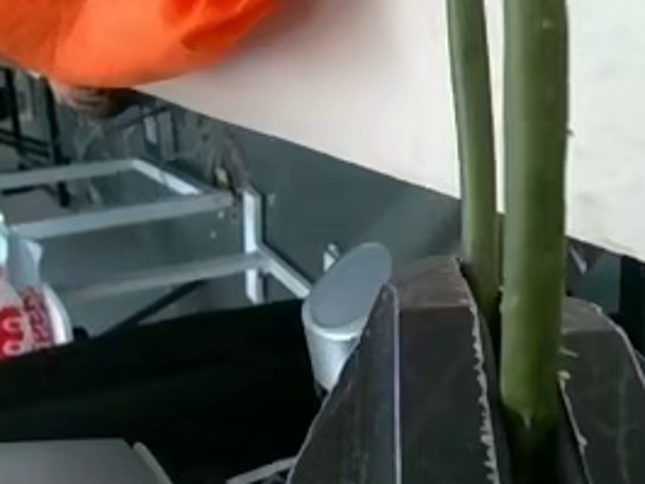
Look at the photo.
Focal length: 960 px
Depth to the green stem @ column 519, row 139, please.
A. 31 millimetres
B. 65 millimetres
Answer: B
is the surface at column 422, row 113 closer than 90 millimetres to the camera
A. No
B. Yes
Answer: A
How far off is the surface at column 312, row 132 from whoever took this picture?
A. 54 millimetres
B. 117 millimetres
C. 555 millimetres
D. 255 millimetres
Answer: D
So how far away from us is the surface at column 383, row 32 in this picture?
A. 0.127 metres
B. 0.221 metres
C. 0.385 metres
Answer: B
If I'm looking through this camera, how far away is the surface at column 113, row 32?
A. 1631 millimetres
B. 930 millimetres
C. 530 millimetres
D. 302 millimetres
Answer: D
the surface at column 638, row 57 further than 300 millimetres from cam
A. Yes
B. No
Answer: B
